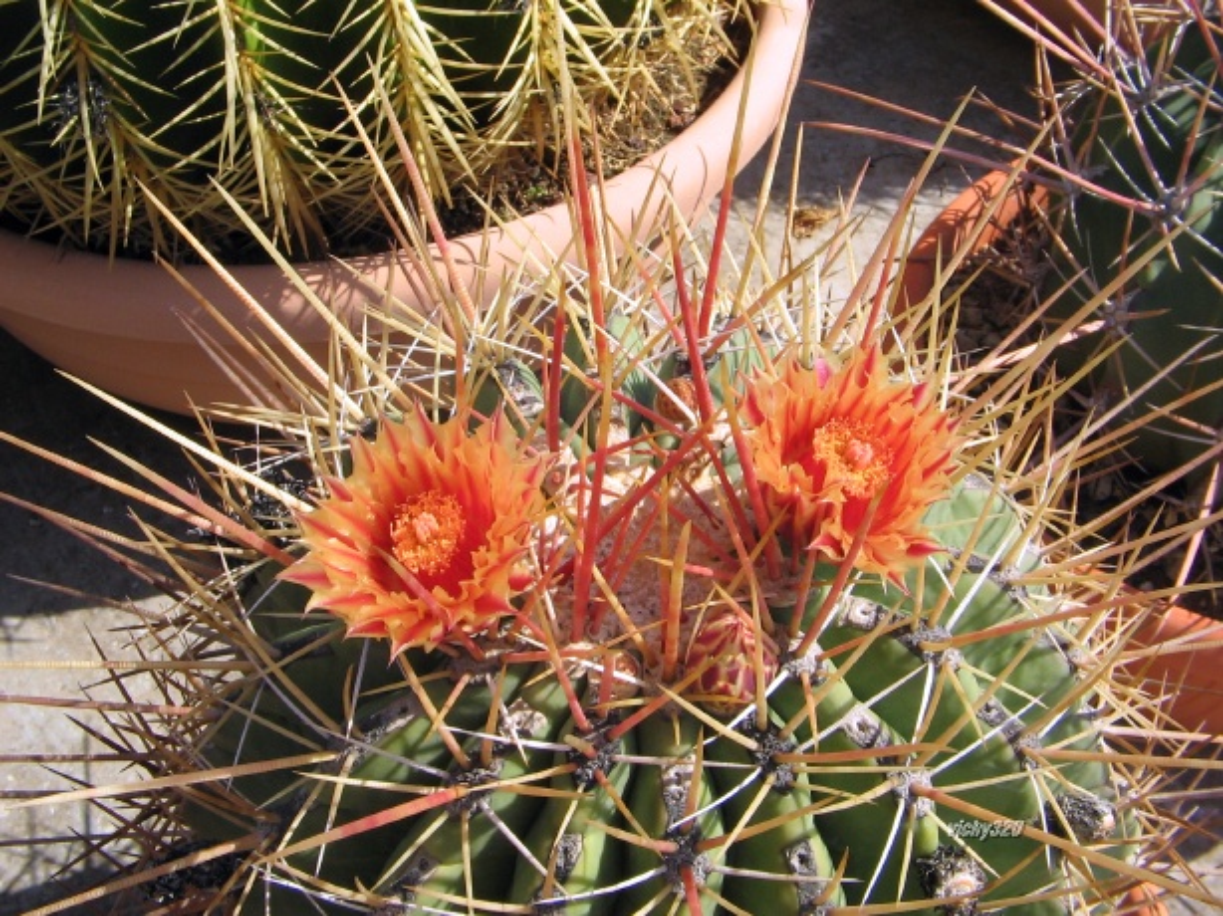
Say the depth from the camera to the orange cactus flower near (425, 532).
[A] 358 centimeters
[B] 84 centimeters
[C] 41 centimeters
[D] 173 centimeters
[C]

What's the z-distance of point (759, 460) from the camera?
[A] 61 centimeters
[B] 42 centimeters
[B]

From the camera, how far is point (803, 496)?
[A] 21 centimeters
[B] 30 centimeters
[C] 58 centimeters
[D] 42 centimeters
[D]

